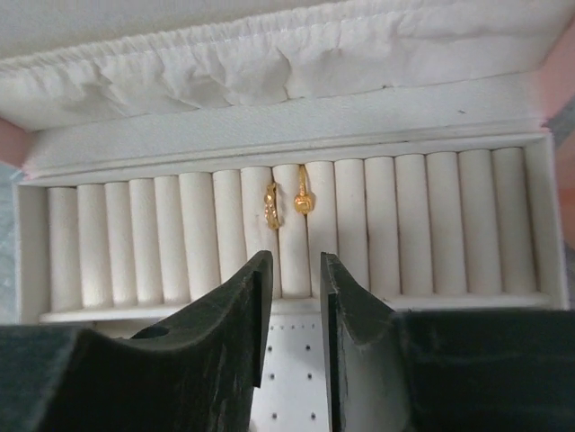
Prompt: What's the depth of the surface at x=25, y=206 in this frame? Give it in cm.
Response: about 18.1cm

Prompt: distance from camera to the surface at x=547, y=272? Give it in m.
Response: about 0.142m

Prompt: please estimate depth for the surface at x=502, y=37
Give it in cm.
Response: about 12.0cm

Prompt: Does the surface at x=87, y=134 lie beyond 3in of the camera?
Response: yes

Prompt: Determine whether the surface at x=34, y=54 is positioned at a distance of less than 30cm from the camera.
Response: yes

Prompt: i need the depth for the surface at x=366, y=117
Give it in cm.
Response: about 15.3cm

